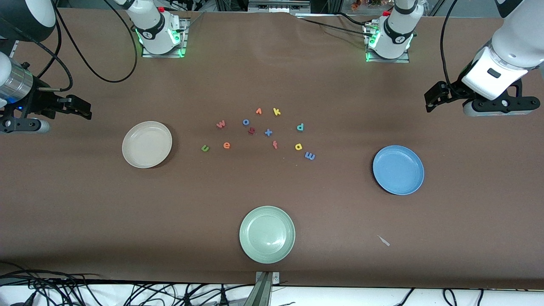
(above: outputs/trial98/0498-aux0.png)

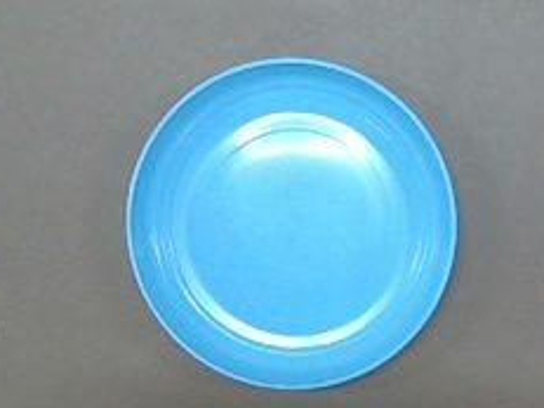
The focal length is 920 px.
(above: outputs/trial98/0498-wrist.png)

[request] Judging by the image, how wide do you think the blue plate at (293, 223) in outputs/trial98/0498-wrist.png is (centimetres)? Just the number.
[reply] 20.0
